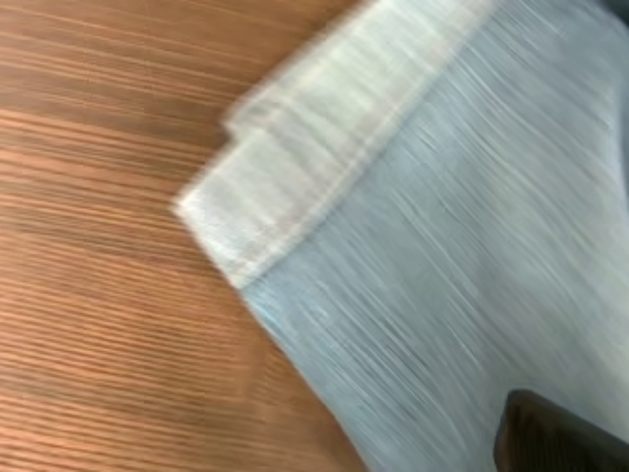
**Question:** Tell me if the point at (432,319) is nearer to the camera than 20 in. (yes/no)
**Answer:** Yes.

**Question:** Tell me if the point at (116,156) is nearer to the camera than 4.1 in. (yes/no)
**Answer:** No.

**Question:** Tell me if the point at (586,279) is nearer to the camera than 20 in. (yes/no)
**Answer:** Yes.

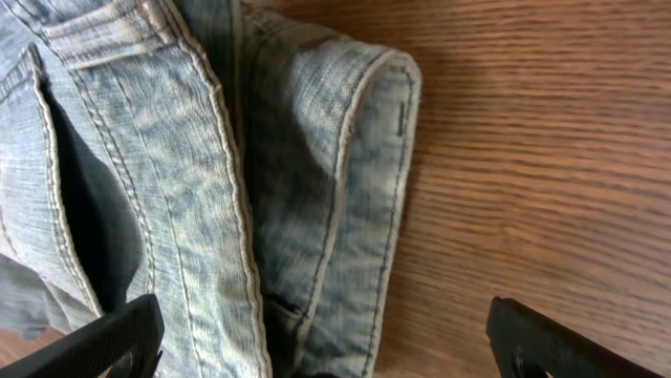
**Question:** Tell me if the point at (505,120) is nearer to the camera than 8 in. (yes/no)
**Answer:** Yes.

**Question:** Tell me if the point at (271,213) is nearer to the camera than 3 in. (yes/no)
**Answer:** No.

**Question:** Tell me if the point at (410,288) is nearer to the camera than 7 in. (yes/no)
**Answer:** Yes.

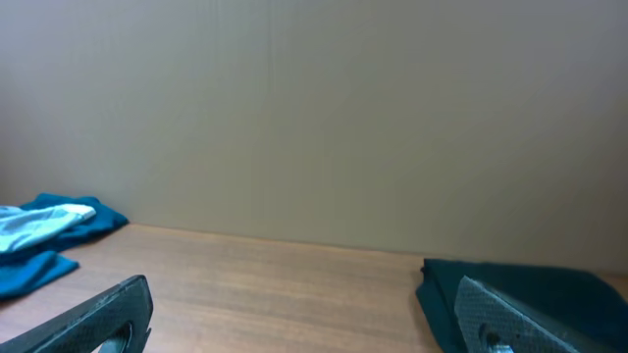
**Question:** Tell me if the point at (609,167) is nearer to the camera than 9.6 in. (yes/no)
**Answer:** No.

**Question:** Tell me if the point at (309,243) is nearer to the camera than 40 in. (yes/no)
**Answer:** Yes.

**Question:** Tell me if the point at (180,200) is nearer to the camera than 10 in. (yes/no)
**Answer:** No.

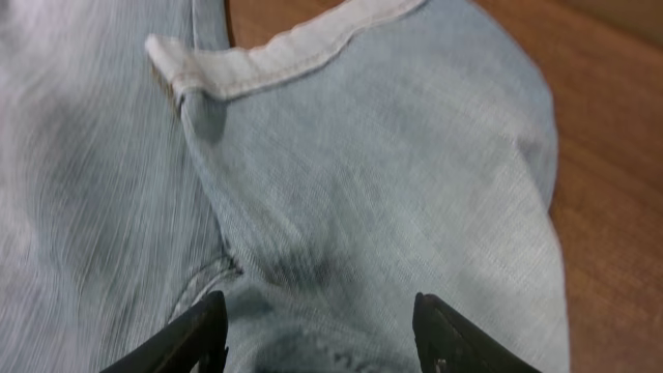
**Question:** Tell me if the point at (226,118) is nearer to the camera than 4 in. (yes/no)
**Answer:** No.

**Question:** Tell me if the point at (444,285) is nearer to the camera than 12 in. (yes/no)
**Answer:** Yes.

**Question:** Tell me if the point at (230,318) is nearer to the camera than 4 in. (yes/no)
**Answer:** No.

